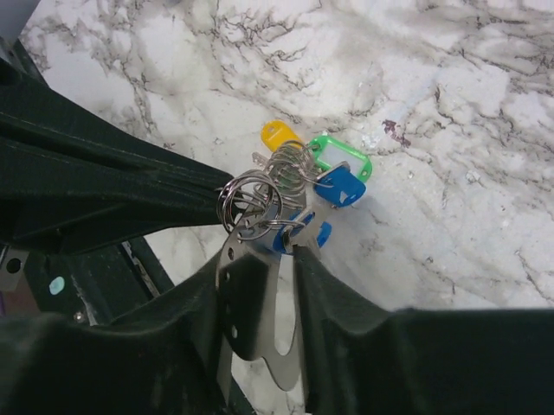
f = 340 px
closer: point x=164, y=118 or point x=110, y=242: point x=110, y=242
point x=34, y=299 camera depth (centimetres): 37
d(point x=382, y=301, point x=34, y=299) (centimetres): 37
